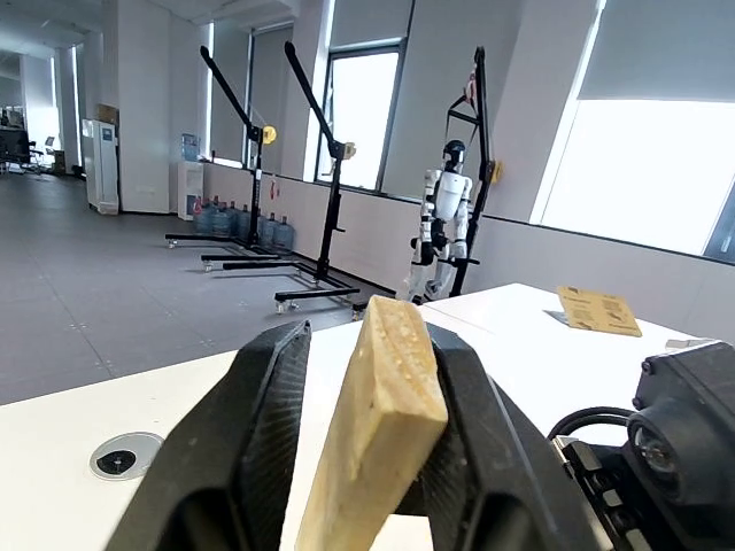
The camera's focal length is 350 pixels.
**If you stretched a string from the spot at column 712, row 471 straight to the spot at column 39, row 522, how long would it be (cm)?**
roughly 38.0 centimetres

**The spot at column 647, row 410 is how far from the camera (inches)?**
roughly 5.6 inches

